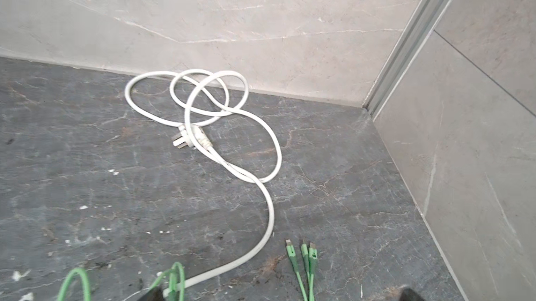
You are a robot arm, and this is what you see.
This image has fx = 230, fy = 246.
so is the plug at (182, 138) left of the tool tip or what
yes
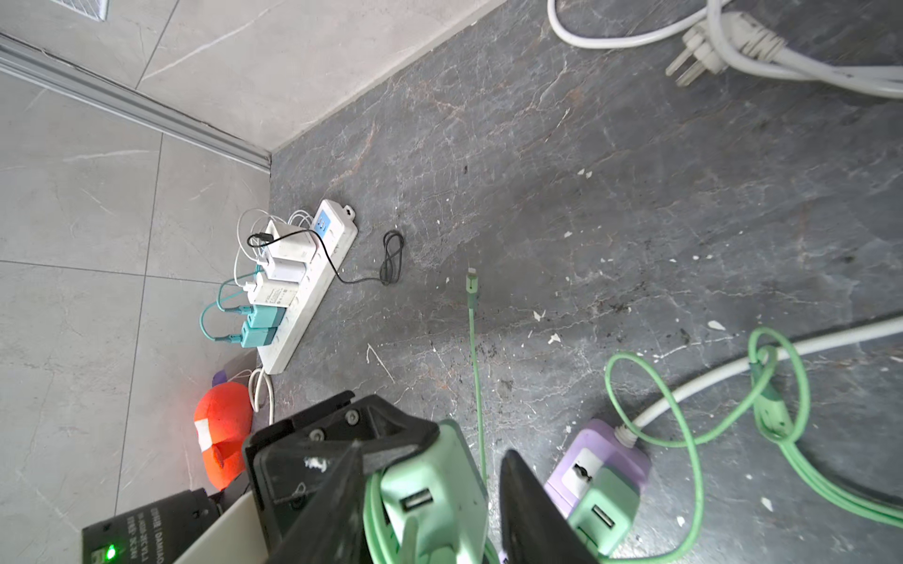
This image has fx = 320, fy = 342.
so is the purple power strip at (596, 454) left of the tool tip or what
no
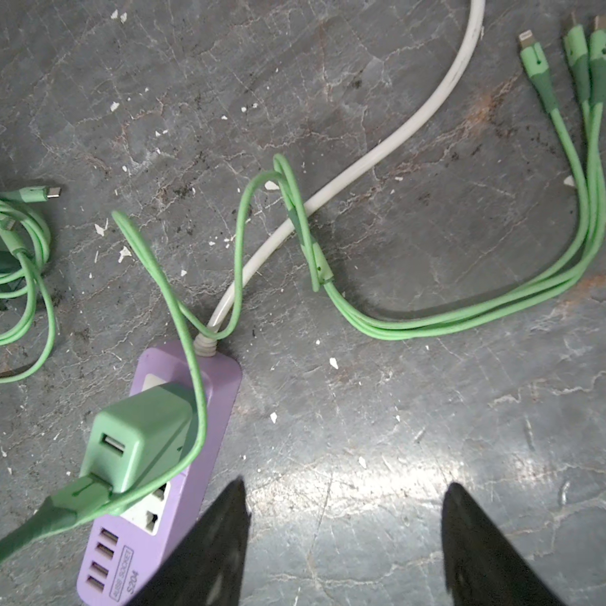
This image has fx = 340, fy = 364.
so is the green adapter at (138, 436) left of the tool tip or what
yes
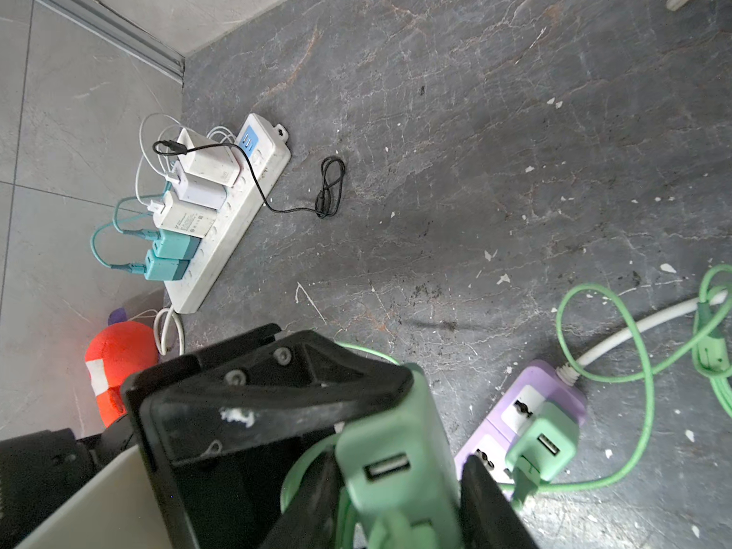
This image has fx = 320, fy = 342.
so is the purple power strip at (547, 376) left of the tool tip or what
no
